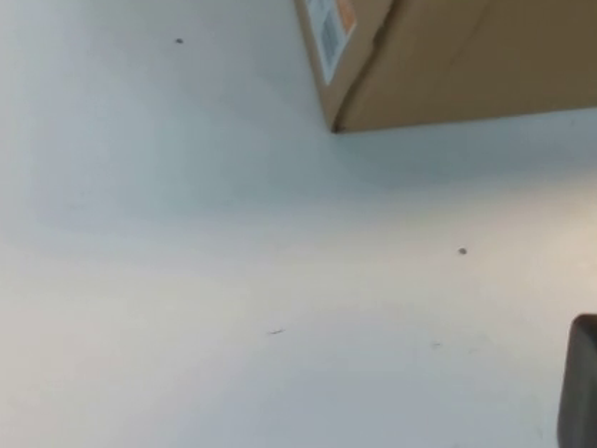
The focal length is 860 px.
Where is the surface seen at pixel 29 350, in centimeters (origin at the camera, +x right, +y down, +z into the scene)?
(-10.2, 4.8, 33.4)

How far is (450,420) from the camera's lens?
1.176ft

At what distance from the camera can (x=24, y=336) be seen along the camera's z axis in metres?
0.336

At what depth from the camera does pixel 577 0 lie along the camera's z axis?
32.4 cm

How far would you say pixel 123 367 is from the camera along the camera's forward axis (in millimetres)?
339

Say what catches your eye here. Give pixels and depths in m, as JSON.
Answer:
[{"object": "box", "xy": [530, 27], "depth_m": 0.337}]

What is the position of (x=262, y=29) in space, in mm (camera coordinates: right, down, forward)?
(-17, -93, 412)

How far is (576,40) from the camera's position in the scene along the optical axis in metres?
0.356

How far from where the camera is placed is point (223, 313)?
0.355m

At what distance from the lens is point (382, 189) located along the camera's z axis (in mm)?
393

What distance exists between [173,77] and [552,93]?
0.576ft

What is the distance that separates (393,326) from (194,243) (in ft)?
0.299

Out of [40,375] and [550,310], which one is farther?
[550,310]

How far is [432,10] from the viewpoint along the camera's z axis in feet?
1.015

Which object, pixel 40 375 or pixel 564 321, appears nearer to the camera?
pixel 40 375

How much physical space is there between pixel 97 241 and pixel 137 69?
0.085 m

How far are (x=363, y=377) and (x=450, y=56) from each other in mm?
136
